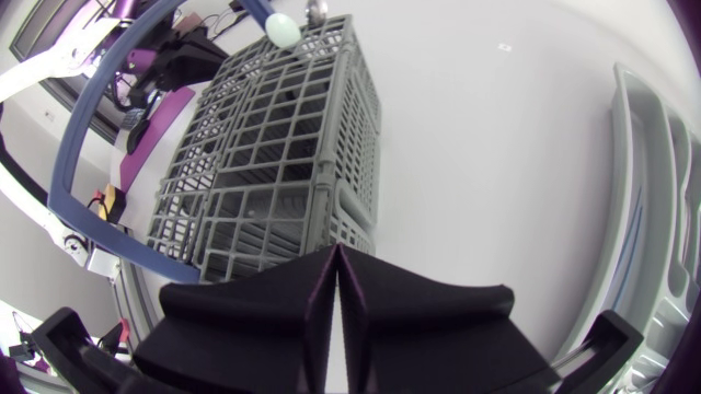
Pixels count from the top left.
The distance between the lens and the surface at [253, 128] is 142 mm.
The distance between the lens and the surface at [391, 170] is 235 mm.
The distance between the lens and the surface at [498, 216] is 178 mm.
